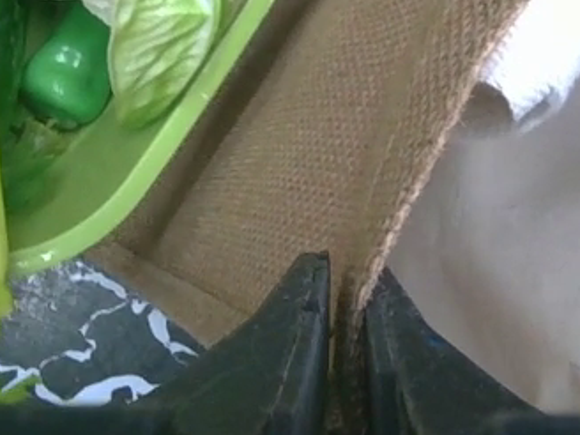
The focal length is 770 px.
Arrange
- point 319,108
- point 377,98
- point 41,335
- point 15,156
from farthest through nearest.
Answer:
point 41,335
point 15,156
point 319,108
point 377,98

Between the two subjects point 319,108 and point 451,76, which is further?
point 319,108

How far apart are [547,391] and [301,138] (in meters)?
0.126

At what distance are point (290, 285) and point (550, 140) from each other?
19.2 cm

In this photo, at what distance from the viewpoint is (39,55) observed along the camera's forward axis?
28.7 cm

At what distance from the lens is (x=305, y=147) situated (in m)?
0.176

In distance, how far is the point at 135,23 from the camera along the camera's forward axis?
22.8cm

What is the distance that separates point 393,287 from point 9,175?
202mm

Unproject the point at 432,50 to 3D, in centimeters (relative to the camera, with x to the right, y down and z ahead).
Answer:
(2.6, -3.0, 13.5)

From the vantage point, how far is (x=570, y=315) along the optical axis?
0.816 feet

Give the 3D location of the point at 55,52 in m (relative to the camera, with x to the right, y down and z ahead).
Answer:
(-0.085, -0.061, 0.286)

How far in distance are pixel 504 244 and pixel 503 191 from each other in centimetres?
2.2

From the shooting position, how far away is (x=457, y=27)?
130 mm

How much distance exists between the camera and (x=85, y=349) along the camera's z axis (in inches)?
13.44

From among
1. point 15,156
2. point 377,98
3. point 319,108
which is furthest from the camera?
point 15,156

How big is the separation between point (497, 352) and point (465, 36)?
0.161m

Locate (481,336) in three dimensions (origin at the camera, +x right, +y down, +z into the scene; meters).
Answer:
(0.069, 0.042, 0.268)

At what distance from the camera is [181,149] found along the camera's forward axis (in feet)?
0.884

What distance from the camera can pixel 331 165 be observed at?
0.530 feet

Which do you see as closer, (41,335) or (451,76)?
(451,76)

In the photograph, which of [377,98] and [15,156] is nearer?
[377,98]

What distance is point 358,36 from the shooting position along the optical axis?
0.174 metres

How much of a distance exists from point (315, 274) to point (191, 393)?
0.049 m
